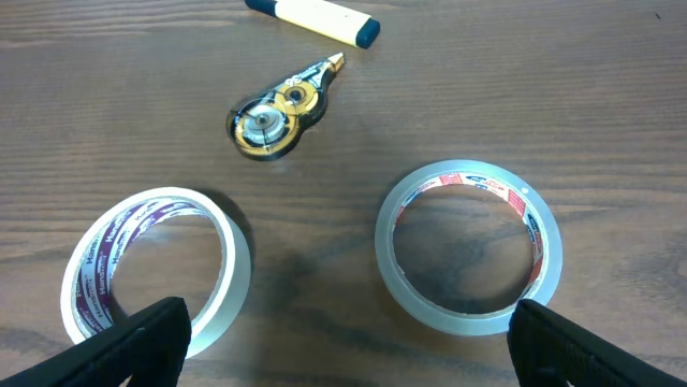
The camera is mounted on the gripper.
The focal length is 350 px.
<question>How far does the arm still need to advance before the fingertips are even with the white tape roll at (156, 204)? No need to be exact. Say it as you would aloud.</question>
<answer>four inches</answer>
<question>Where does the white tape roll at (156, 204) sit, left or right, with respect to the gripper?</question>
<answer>left</answer>
